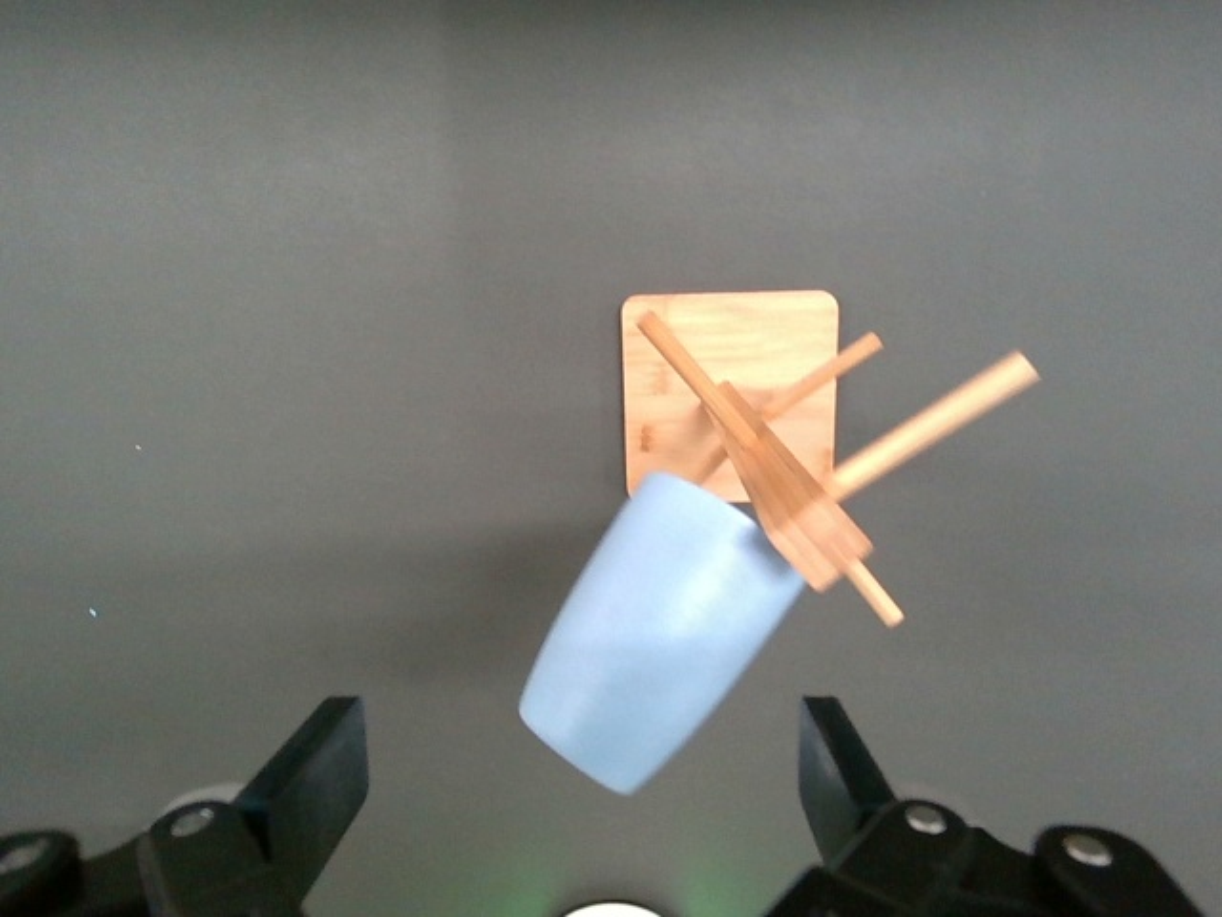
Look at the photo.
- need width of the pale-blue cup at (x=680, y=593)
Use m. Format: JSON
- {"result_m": 0.070}
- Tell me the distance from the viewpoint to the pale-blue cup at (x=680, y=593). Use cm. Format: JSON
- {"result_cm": 26.3}
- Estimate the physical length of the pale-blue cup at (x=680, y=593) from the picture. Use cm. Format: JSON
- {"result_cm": 10.8}
